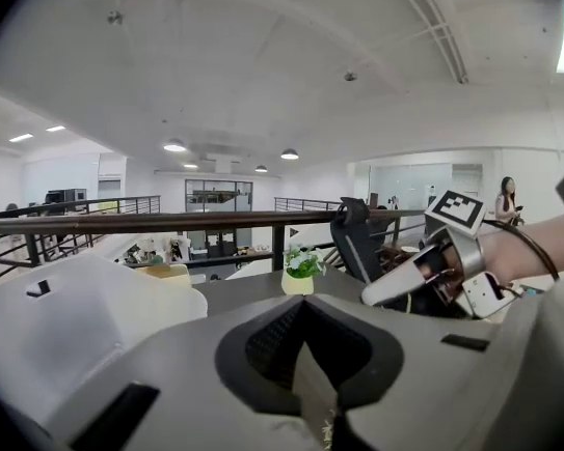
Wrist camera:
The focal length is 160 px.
Seen from the camera, pixel (x=399, y=99) lies at a depth of 6.6 feet.
Of pixel (x=358, y=144) and pixel (x=394, y=151), the shallower in depth is pixel (x=394, y=151).
Between pixel (x=302, y=86) and pixel (x=349, y=132), the object deeper in the scene is pixel (x=349, y=132).
The depth of pixel (x=202, y=118) is 10.9 feet.
